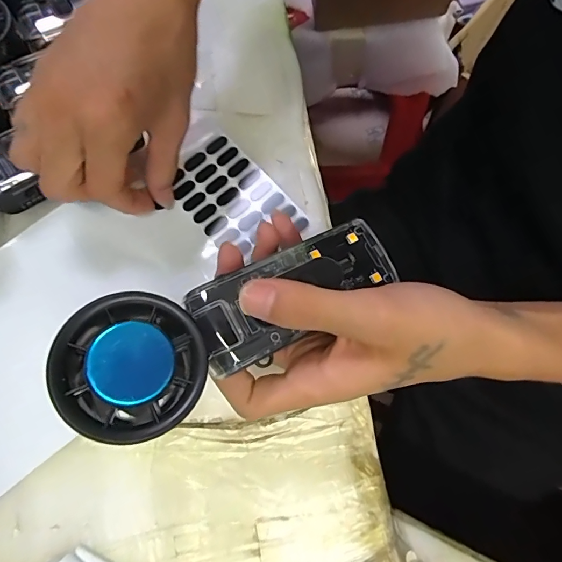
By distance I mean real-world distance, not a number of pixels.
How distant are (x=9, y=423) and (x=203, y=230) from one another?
164mm

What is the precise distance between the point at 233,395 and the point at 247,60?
0.27 metres

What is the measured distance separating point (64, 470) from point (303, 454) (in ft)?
0.45

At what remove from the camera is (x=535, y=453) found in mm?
458

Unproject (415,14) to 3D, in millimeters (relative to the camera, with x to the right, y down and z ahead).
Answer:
(194, -382, 607)

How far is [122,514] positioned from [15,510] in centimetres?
6.0

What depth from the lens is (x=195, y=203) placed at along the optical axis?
0.29 meters

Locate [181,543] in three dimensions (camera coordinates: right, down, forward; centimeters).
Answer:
(-5.4, 14.1, 22.8)

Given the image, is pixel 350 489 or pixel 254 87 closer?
pixel 350 489

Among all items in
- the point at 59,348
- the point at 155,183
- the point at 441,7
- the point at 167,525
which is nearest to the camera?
the point at 59,348

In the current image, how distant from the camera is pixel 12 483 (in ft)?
0.79

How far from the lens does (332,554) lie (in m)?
0.23

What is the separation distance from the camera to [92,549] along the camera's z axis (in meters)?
0.23

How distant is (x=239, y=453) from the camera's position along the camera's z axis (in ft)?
0.80

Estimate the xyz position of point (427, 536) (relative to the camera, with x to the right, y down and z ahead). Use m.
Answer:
(0.085, 0.149, 0.247)

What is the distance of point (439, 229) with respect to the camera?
38.8 cm

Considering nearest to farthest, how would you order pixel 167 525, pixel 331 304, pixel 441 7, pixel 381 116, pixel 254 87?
1. pixel 331 304
2. pixel 167 525
3. pixel 254 87
4. pixel 441 7
5. pixel 381 116

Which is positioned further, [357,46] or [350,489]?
[357,46]

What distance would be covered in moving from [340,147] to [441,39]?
52.9cm

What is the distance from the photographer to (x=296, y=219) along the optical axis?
285 millimetres

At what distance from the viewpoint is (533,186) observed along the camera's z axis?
35.5 centimetres

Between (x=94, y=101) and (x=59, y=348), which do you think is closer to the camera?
(x=59, y=348)

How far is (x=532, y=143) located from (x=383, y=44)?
1.237 feet
